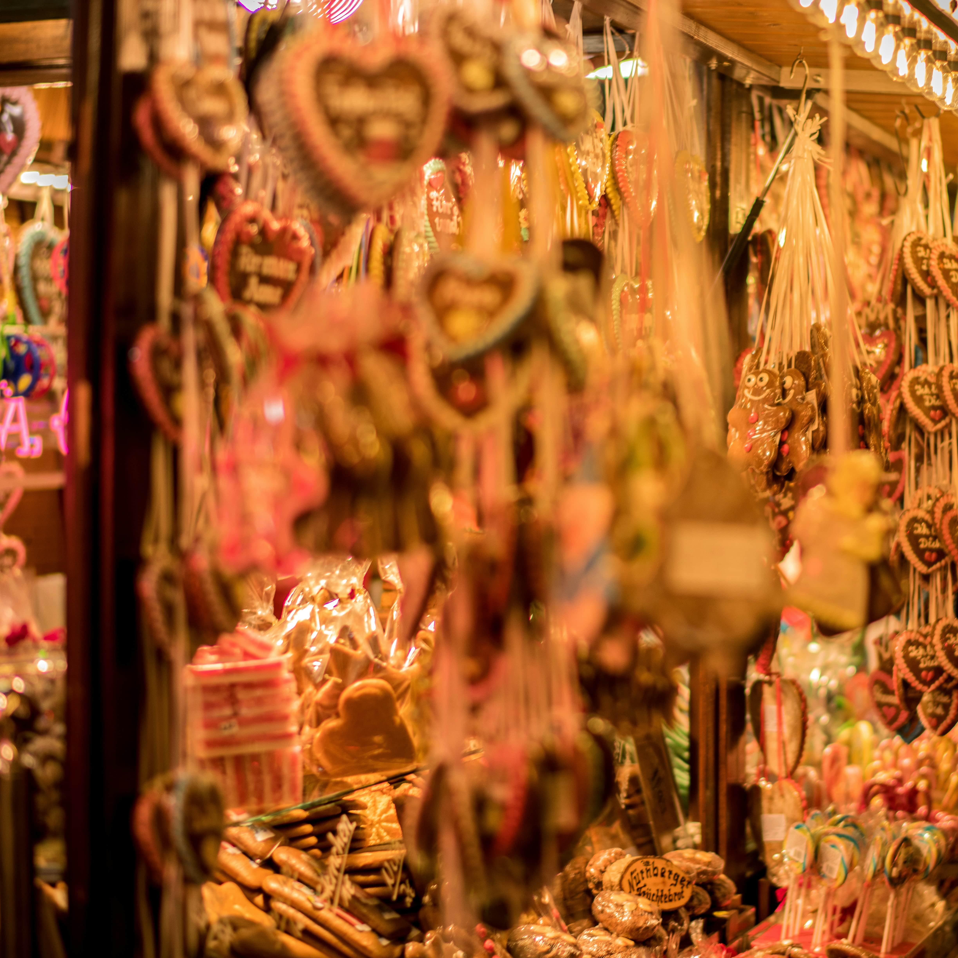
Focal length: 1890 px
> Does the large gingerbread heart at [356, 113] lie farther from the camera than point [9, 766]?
no
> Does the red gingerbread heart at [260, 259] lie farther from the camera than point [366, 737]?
no
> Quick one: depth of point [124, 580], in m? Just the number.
2.38
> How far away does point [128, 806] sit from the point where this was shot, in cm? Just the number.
240
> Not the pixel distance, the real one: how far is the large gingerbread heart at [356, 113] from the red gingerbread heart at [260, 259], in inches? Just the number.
14
